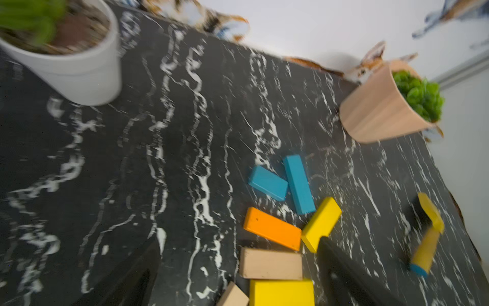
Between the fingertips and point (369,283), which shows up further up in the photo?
The fingertips.
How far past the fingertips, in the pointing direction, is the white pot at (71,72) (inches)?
4.3in.
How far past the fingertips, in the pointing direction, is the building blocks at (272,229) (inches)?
4.2in.
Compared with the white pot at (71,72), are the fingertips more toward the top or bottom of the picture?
Bottom.
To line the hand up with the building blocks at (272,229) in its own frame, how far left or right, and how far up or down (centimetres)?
Right 4.6cm and down 11.8cm.
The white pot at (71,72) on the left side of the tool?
Yes.
